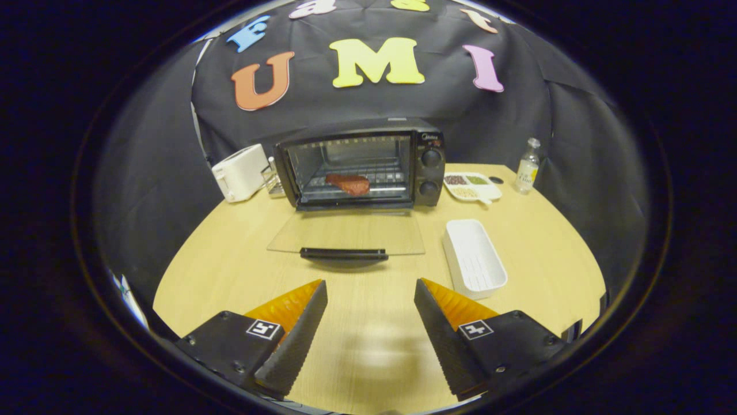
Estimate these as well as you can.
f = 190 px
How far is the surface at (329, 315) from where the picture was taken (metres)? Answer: 0.201
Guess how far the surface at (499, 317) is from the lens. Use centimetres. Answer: 6.5
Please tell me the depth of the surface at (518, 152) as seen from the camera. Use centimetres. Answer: 67.2
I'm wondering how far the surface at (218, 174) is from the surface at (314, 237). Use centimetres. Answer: 43.8
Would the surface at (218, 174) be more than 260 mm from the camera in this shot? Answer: yes
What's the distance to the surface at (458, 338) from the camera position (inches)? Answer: 2.4
